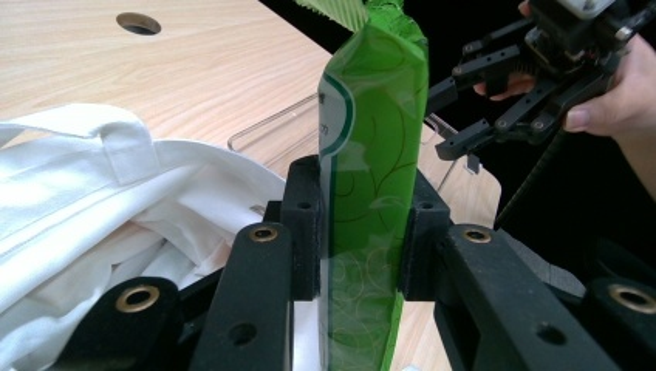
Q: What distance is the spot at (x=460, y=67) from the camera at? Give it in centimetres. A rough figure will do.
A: approximately 27 cm
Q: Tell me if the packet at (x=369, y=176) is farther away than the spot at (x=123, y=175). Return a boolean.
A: false
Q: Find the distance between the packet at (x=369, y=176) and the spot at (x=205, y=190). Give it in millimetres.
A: approximately 170 mm
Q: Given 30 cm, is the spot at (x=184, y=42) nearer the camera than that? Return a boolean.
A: false
